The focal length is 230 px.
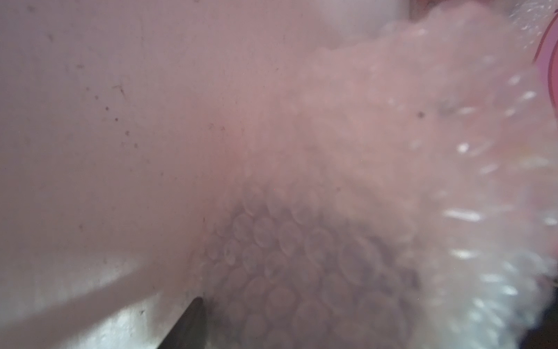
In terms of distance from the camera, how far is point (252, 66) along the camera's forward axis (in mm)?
108

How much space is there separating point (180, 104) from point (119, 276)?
6.5 cm

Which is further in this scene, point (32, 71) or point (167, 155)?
point (167, 155)

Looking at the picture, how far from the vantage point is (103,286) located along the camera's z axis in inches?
3.14

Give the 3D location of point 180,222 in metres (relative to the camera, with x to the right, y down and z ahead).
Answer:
(-0.043, 0.020, 0.098)

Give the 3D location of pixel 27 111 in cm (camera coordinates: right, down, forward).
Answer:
(-6.7, -1.6, 5.8)

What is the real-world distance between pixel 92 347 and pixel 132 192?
0.06m

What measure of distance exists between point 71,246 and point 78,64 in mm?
53

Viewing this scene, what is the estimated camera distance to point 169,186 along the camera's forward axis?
9.1cm

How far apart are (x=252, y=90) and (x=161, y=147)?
0.05 meters

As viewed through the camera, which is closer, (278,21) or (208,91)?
(208,91)

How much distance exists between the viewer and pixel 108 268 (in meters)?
0.08

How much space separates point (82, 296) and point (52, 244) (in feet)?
0.07

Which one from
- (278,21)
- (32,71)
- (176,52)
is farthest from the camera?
(278,21)

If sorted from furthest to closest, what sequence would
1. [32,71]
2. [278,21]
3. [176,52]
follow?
[278,21], [176,52], [32,71]

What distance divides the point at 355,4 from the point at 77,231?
191 mm

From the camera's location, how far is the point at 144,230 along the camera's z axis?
0.09 m

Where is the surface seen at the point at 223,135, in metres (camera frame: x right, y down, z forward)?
(-0.025, -0.016, 0.104)

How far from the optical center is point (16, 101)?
0.184 feet

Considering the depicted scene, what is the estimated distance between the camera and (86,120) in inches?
2.65

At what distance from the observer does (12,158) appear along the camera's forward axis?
0.06 m

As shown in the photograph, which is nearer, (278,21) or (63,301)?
(63,301)

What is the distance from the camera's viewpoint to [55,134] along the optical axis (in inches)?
2.46
